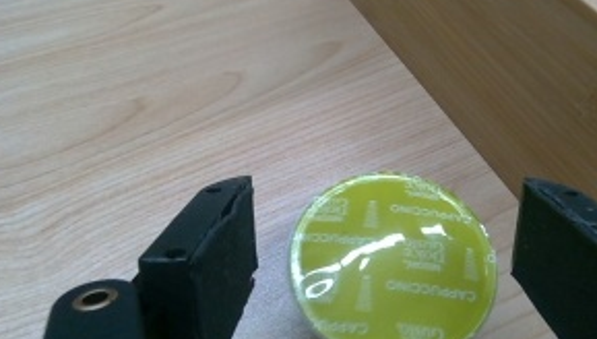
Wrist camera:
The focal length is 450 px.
Ranking the green capsule near column 393, row 282 and the spot at column 531, row 77 by depth, the farther comes out as the spot at column 531, row 77.
Comparing the spot at column 58, row 11 and the spot at column 407, row 3, the smaller distance from the camera belongs to the spot at column 407, row 3.
The spot at column 327, row 166 sits deeper in the scene than the spot at column 544, row 149, by 34 mm.
The spot at column 428, row 166 appears at a camera distance of 173 mm.
The scene depth at the spot at column 93, row 139 is 184 mm.
